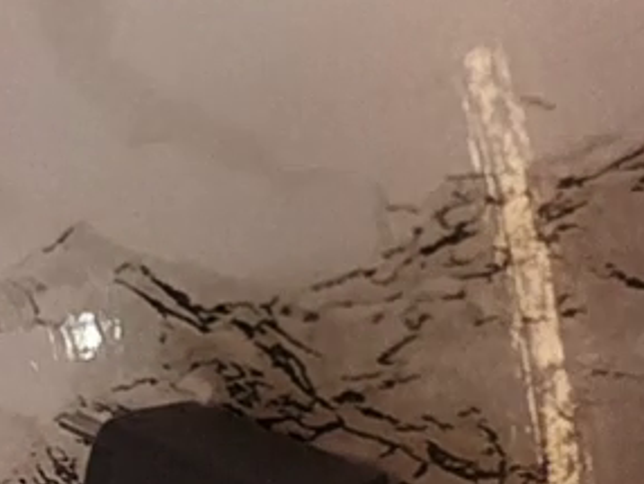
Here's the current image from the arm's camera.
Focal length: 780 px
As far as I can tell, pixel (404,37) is 11.4 cm from the camera.
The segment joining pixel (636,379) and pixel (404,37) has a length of 5.9 cm.
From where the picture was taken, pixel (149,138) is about 13.1 cm away.
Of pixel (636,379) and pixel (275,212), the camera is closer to pixel (636,379).
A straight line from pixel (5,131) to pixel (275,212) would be 6.4 cm long.
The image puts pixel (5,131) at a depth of 14.5 cm.
